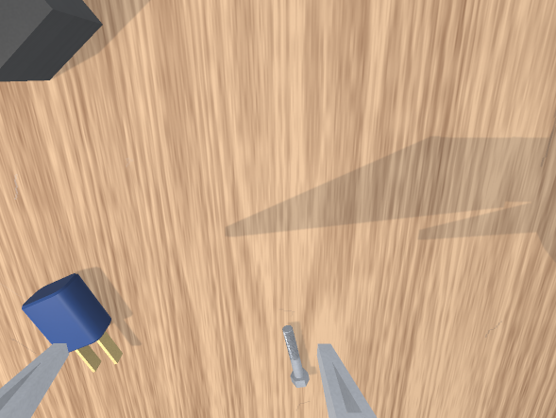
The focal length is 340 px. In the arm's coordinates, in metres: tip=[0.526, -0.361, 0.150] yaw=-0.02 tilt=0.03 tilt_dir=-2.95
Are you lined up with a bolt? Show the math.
Bolt: pixel (298, 371)
Going straight down, the gripper lands at: (218, 253)
Offset right in the picture ≈ 0.037 m
Offset up in the picture ≈ -0.060 m
Picture right, in the arm's axes = (cos(yaw), sin(yaw)) = (cos(-0.02), sin(-0.02)) = (1.000, -0.020)
Picture up, in the arm's axes = (-sin(yaw), cos(yaw)) = (0.020, 1.000)
Move = offset right × picture right + offset up × picture up = 0.037 × (1.000, -0.020) + (-0.060) × (0.020, 1.000) = (0.036, -0.061) m
Goal = tip + move = (0.526, -0.361) + (0.036, -0.061) = (0.562, -0.422) m
Distance to move = √(0.036² + (-0.061)²) = 0.071 m
Lined up (within 0.02 m)? 0.071 ≥ 0.02, so no
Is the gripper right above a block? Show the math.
Block: pixel (18, 26)
Going straight down, the gripper lands at: (218, 253)
Offset right in the picture ≈ -0.048 m
Offset up in the picture ≈ 0.087 m
Picture right, in the arm's axes = (cos(yaw), sin(yaw)) = (cos(-0.02), sin(-0.02)) = (1.000, -0.020)
Picture up, in the arm's axes = (-sin(yaw), cos(yaw)) = (0.020, 1.000)
Move = offset right × picture right + offset up × picture up = -0.048 × (1.000, -0.020) + 0.087 × (0.020, 1.000) = (-0.046, 0.088) m
Goal = tip + move = (0.526, -0.361) + (-0.046, 0.088) = (0.480, -0.273) m
Distance to move = √((-0.046)² + 0.088²) = 0.099 m
Lined up (within 0.02 m)? 0.099 ≥ 0.02, so no
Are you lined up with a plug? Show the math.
Plug: pixel (73, 319)
Going straight down, the gripper lands at: (218, 253)
Offset right in the picture ≈ -0.062 m
Offset up in the picture ≈ -0.023 m
Picture right, in the arm's axes = (cos(yaw), sin(yaw)) = (cos(-0.02), sin(-0.02)) = (1.000, -0.020)
Picture up, in the arm's axes = (-sin(yaw), cos(yaw)) = (0.020, 1.000)
Move = offset right × picture right + offset up × picture up = -0.062 × (1.000, -0.020) + (-0.023) × (0.020, 1.000) = (-0.062, -0.022) m
Goal = tip + move = (0.526, -0.361) + (-0.062, -0.022) = (0.464, -0.383) m
Distance to move = √((-0.062)² + (-0.022)²) = 0.066 m
Lined up (within 0.02 m)? 0.066 ≥ 0.02, so no
